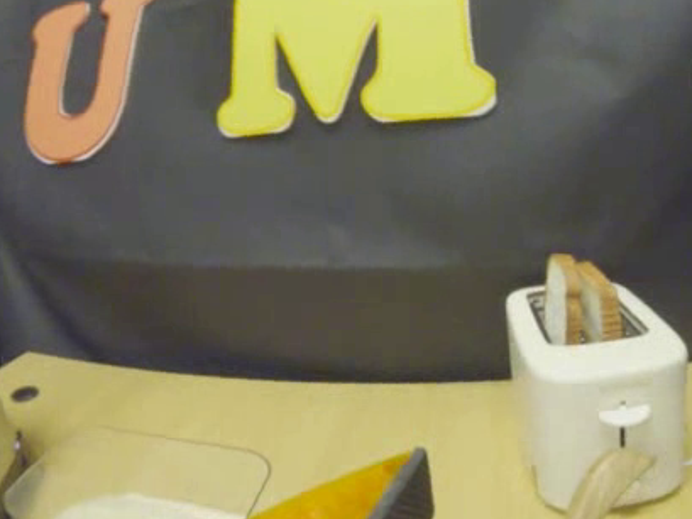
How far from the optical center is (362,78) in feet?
1.977

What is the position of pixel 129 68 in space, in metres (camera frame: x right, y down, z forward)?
(-0.358, -0.310, 0.757)

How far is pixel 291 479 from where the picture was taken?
49.8 cm

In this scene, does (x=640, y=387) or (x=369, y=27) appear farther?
(x=369, y=27)

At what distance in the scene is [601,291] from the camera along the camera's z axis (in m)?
0.415

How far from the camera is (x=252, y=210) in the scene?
2.278ft

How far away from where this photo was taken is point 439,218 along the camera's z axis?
0.598 meters

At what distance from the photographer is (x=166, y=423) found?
0.645 meters

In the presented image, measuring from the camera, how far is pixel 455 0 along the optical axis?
0.536 m

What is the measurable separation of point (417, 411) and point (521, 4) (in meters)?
0.514

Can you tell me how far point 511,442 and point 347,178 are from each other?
0.368m

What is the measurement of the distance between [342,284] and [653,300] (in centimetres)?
36.2

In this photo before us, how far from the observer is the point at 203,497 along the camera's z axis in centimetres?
47.6

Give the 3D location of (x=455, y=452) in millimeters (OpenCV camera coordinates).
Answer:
(95, 211, 502)

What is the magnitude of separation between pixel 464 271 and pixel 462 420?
18.5cm

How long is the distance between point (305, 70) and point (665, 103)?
1.345 feet

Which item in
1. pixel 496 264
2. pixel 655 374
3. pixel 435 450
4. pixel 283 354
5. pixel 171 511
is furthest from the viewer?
pixel 283 354

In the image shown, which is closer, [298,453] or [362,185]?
[298,453]

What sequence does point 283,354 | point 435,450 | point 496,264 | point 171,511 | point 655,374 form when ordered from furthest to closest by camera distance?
point 283,354
point 496,264
point 435,450
point 171,511
point 655,374

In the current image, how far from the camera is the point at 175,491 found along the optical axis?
0.488 meters

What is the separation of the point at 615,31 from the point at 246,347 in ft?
2.062

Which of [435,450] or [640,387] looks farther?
[435,450]

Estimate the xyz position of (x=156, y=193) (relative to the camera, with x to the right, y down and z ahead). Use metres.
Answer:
(-0.278, -0.101, 0.756)
